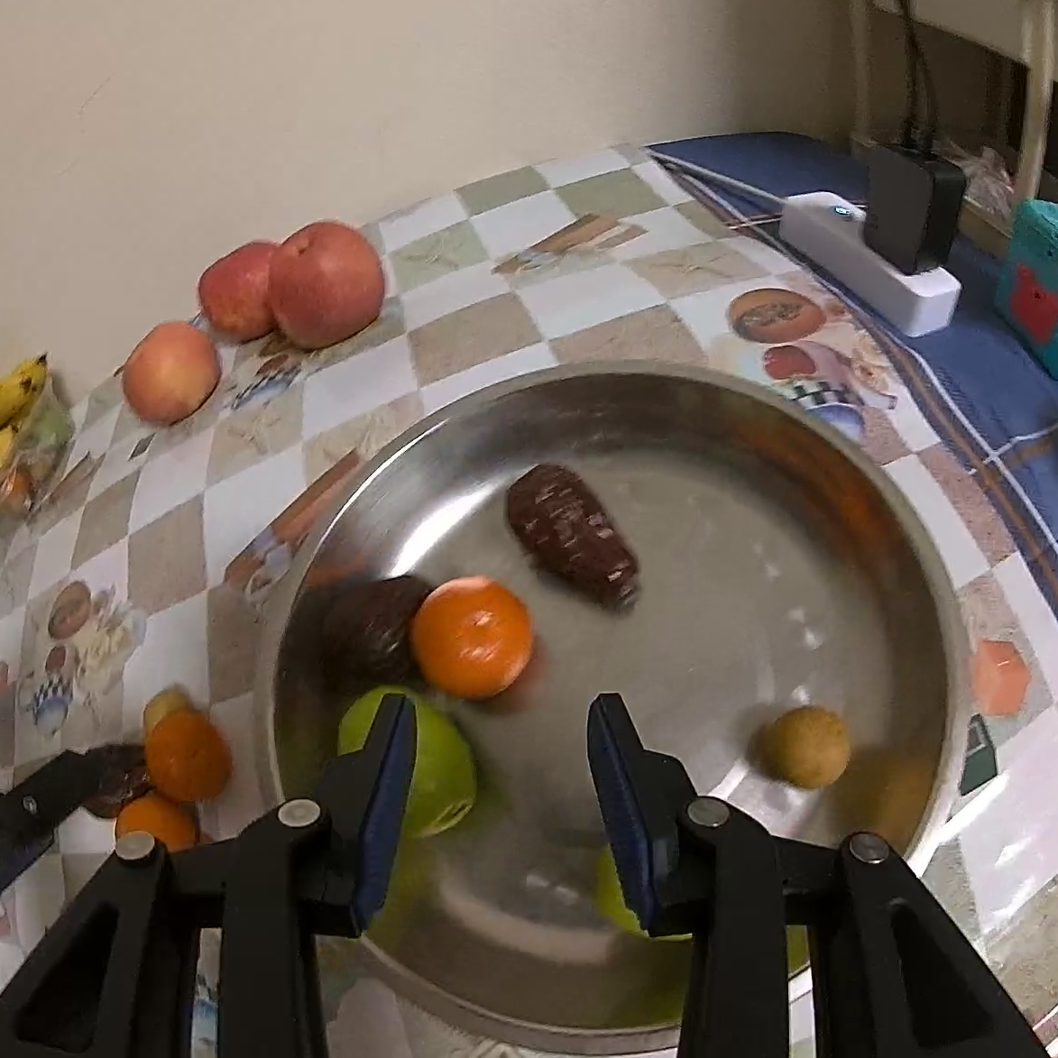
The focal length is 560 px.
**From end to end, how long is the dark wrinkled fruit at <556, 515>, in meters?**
Around 0.057 meters, longest side.

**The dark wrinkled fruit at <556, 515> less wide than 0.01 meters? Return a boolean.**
False

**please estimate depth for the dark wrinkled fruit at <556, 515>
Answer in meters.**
I'd say 0.187 meters.

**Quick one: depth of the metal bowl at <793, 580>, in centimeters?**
Looks like 17.9 centimeters.

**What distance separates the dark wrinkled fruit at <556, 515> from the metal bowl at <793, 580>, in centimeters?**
Close to 8.9 centimeters.

